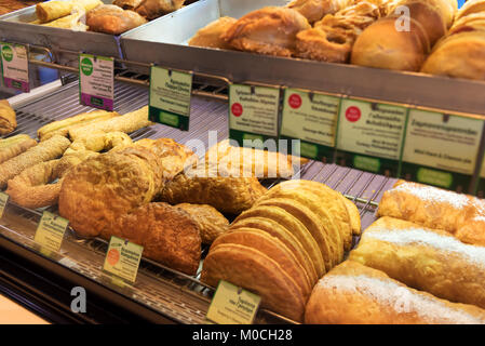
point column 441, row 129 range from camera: 913 mm
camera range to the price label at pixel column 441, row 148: 924 mm
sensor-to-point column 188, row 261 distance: 1186 mm
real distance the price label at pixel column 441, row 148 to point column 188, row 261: 478 mm
